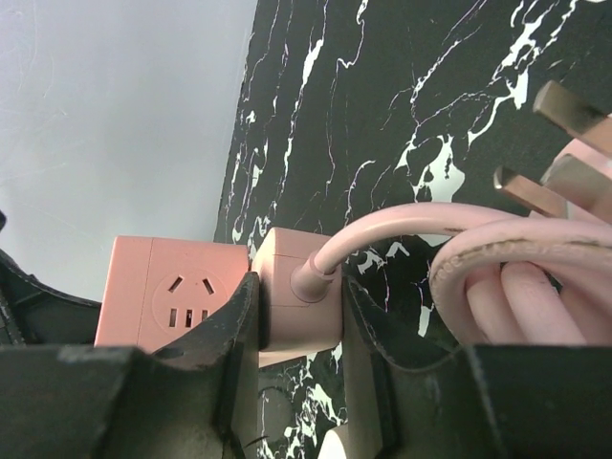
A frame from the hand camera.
[INFO] distance camera to point x=478, y=95: 0.120 m.
[INFO] closest between point x=419, y=175 and point x=51, y=63: Point x=419, y=175.
[INFO] point x=464, y=149 depth from viewpoint: 0.126 m.
[INFO] sensor-to-point x=146, y=269 distance: 0.155 m.
[INFO] point x=199, y=309 depth value: 0.158 m.
[INFO] point x=535, y=78 distance to camera: 0.104 m.
